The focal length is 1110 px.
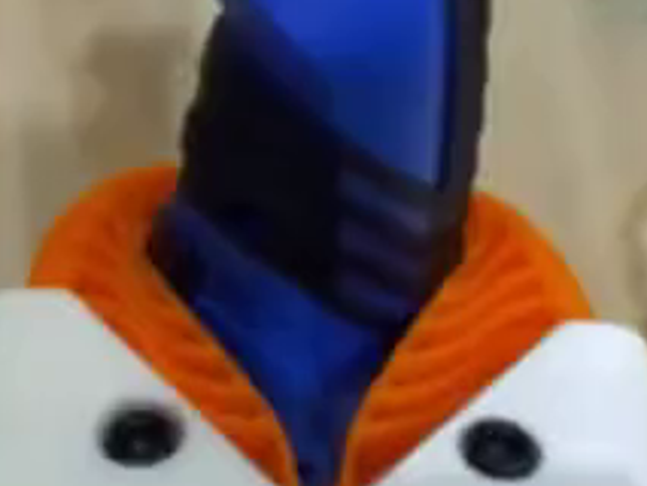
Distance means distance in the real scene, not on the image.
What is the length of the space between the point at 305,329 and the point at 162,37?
8.99 inches

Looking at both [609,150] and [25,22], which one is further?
[609,150]

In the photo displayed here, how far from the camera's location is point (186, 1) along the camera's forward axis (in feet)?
1.230

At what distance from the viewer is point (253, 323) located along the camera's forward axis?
16.8 centimetres

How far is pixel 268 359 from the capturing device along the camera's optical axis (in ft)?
0.552

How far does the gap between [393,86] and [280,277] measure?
3.4cm

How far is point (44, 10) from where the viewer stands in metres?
0.356

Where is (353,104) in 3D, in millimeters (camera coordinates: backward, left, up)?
(-157, -4, 20)

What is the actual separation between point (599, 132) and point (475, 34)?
31.0 centimetres

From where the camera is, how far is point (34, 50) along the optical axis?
0.357 meters

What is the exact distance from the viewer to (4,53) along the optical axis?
0.353m

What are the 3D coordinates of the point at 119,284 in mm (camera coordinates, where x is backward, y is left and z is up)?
(-157, 29, -6)

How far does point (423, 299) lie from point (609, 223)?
314 mm

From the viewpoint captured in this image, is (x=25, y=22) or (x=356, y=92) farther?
(x=25, y=22)

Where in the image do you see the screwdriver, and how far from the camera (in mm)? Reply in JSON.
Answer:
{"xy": [320, 98], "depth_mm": 158}

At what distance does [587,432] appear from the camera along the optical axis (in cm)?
13.3

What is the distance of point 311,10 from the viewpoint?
0.505 ft
